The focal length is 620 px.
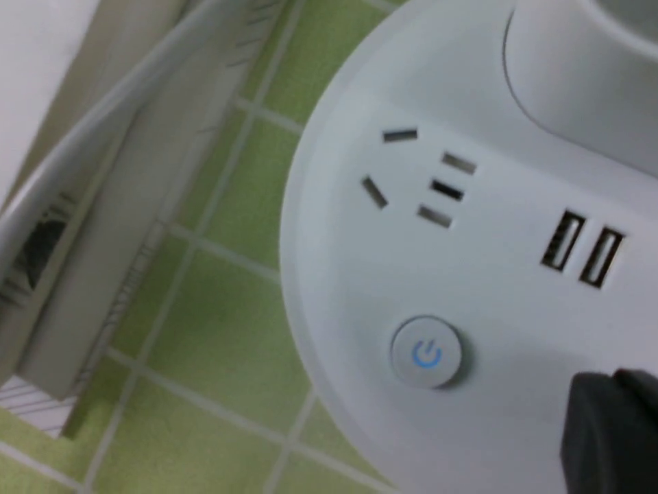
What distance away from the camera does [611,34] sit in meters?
0.077

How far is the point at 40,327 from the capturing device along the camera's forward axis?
0.570ft

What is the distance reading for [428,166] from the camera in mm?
134

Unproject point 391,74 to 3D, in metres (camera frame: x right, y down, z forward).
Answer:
(0.014, -0.038, 0.136)

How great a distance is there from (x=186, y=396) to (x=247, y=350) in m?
0.022

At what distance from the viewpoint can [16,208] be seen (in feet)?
0.463

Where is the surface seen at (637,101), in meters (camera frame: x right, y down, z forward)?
(0.047, -0.022, 0.092)

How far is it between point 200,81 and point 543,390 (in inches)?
4.60

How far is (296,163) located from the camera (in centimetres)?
14.4

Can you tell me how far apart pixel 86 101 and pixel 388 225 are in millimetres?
73

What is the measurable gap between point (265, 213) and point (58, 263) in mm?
54

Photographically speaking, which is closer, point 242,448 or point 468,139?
point 468,139

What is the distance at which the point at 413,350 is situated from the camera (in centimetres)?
13.3

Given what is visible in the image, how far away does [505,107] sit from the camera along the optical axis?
0.431 ft

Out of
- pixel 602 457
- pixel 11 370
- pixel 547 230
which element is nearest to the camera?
pixel 602 457

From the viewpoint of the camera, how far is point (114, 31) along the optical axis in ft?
0.475

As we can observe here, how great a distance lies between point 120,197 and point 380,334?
0.082 metres

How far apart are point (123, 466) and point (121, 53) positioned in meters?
0.111

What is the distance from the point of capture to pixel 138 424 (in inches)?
7.05

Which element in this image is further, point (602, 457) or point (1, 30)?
point (1, 30)

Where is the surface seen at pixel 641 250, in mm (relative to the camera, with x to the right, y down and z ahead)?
(66, 1, 127)

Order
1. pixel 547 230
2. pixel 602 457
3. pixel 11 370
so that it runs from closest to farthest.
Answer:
1. pixel 602 457
2. pixel 547 230
3. pixel 11 370

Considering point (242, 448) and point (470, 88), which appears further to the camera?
point (242, 448)
